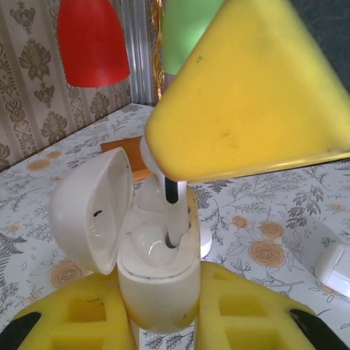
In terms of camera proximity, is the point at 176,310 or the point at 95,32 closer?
the point at 176,310

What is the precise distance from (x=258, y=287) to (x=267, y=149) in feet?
0.130

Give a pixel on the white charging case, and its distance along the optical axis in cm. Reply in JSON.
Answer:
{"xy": [157, 281], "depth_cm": 6.0}

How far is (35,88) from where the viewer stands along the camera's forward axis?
0.523 metres

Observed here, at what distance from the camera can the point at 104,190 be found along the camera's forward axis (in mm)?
74

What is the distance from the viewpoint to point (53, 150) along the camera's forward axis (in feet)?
1.801

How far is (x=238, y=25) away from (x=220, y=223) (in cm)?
33.7

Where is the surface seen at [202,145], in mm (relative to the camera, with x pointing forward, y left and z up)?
(55, -5, 6)

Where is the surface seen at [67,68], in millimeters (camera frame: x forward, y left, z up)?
(334, 129, 128)

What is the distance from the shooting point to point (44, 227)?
0.368 m

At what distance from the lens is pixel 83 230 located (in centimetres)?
6.0

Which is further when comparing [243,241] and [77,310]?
[243,241]

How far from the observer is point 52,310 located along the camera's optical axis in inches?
2.40

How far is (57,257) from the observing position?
0.324 meters

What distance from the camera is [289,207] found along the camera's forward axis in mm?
393

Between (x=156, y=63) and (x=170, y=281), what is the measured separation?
1.410 feet

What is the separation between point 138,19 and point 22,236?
0.576 metres

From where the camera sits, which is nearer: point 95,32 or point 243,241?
point 95,32
